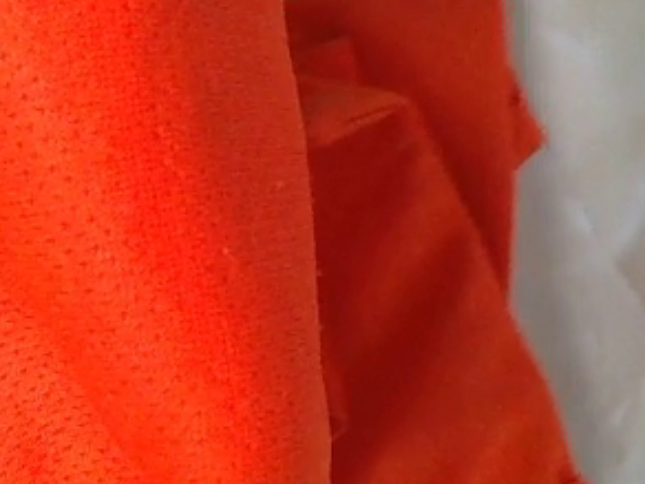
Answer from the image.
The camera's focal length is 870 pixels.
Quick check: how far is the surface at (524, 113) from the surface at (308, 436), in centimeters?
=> About 16 cm.
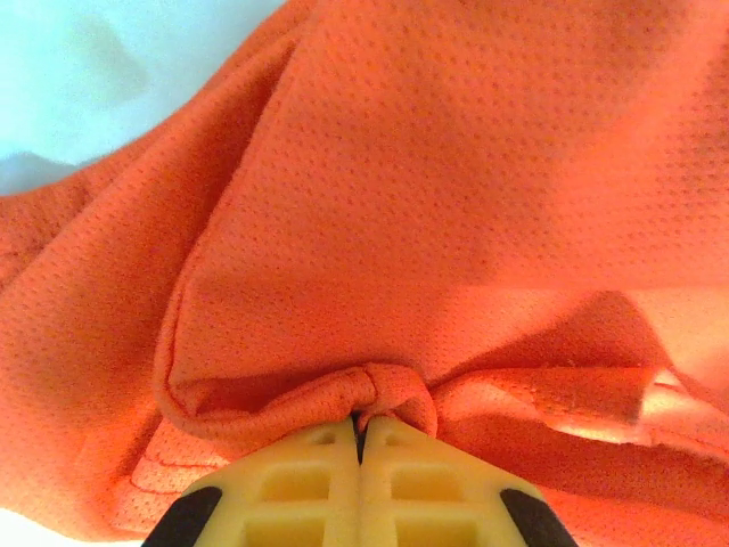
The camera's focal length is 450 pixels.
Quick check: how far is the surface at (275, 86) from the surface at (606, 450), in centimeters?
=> About 11 cm.
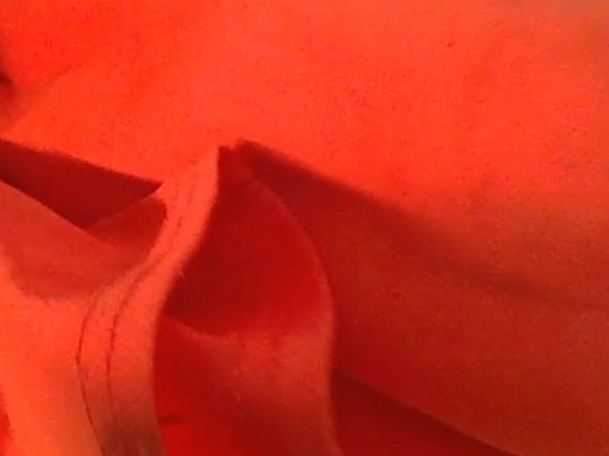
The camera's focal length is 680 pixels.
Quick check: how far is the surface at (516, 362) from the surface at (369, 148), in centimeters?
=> About 6 cm.
